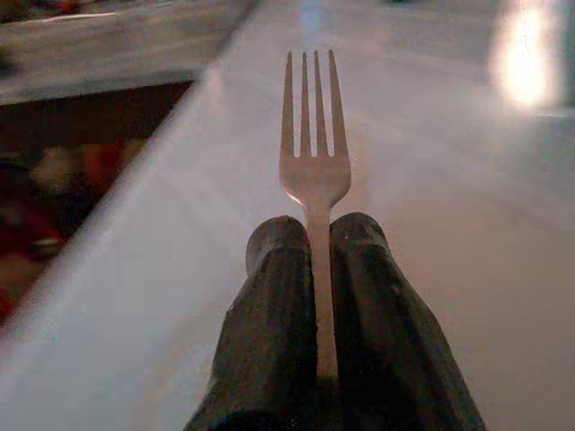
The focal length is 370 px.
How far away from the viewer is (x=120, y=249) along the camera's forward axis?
157mm

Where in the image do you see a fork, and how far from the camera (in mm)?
(315, 176), 118 mm

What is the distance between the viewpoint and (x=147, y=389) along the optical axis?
0.103 m

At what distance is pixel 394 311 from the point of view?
6.3 cm

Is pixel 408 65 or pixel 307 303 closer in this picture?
pixel 307 303

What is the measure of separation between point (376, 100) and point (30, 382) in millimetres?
209

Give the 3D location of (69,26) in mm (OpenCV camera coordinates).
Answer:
(-497, -426, 837)

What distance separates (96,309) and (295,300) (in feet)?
0.324

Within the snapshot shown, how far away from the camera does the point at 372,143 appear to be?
18.2 centimetres

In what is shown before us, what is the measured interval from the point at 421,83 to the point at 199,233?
16.5cm

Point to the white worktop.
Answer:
(449,269)

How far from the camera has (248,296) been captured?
0.223ft

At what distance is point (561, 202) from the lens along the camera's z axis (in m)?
0.130

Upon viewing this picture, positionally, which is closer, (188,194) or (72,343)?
(72,343)

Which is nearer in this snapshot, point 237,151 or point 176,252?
point 176,252

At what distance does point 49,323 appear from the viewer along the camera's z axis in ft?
0.428

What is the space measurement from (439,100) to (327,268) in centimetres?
15.5

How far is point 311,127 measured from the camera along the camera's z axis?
14.1 cm

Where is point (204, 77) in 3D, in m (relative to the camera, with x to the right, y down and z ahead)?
(-0.076, -0.124, 0.338)
